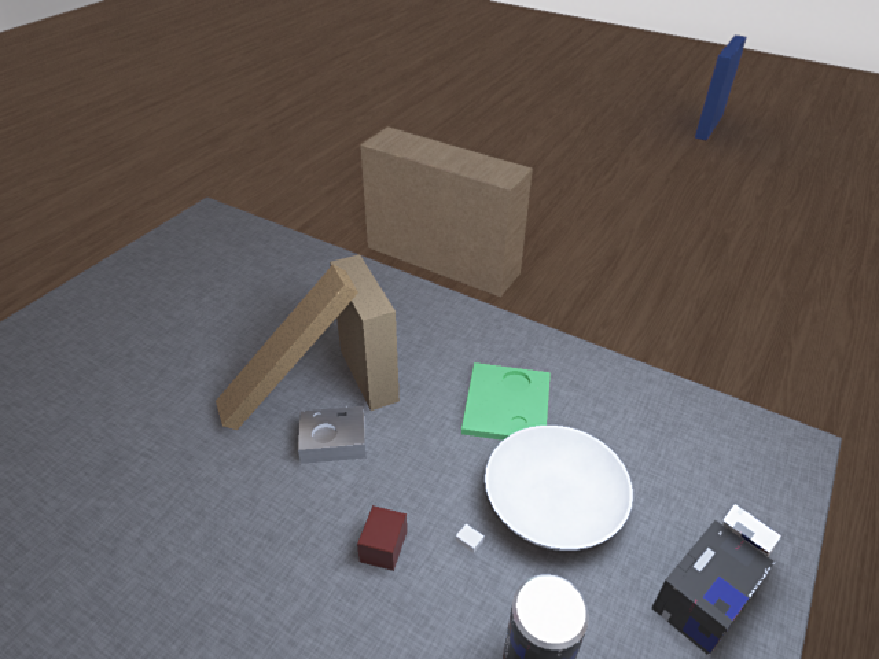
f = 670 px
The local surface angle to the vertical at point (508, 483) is 54 deg.
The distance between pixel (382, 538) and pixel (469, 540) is 9.9 cm.
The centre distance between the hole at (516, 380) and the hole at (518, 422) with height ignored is 7.4 cm.
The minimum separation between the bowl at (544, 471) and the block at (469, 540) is 2.8 cm.
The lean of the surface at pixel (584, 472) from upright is 55 deg.
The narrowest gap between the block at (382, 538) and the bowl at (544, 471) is 9.4 cm.
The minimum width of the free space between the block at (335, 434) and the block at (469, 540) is 15.7 cm.
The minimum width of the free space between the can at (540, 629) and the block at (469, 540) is 9.8 cm.
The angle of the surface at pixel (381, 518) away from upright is 90 deg.
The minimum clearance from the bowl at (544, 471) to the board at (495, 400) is 1.9 cm.
